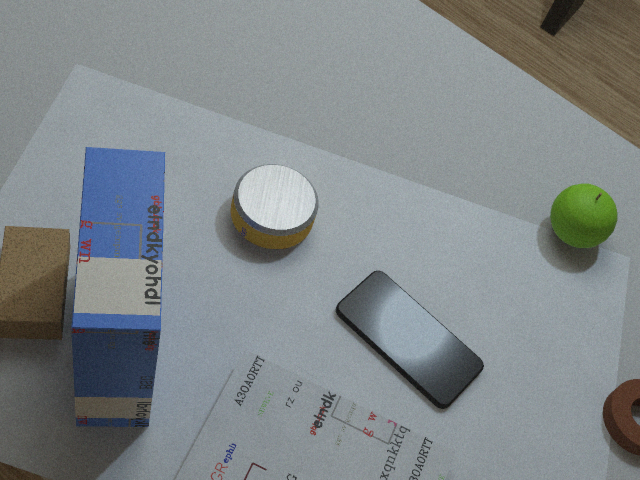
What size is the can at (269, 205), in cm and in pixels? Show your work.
Real size: about 8.4 cm
Endpoints: (233, 193), (314, 220)
Size in pixels = sqrt((314 - 233)^2 + (220 - 193)^2) = 85 px
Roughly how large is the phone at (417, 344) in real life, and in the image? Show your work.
Real size: about 14.2 cm
Endpoints: (355, 287), (465, 388)
Size in pixels = sqrt((465 - 355)^2 + (388 - 287)^2) = 149 px
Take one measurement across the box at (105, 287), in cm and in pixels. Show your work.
Real size: about 6.0 cm
Endpoints: (75, 286), (161, 289)
Size in pixels = sqrt((161 - 75)^2 + (289 - 286)^2) = 86 px
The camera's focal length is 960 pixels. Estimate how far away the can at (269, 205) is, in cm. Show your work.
Depth = focal length * real size / size in pixels = 960 * 8.4 / 85 = 94.9 cm
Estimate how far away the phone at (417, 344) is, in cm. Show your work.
Depth = focal length * real size / size in pixels = 960 * 14.2 / 149 = 91.5 cm
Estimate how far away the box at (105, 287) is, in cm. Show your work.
Depth = focal length * real size / size in pixels = 960 * 6.0 / 86 = 67.0 cm
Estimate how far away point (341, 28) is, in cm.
113.1
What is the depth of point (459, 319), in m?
0.950
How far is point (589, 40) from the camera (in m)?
2.104
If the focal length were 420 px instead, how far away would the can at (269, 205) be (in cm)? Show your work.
Depth = focal length * real size / size in pixels = 420 * 8.4 / 85 = 41.5 cm
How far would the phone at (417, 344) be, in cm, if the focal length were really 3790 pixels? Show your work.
Depth = focal length * real size / size in pixels = 3790 * 14.2 / 149 = 361.2 cm
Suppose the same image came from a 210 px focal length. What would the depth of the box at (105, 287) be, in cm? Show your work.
Depth = focal length * real size / size in pixels = 210 * 6.0 / 86 = 14.7 cm
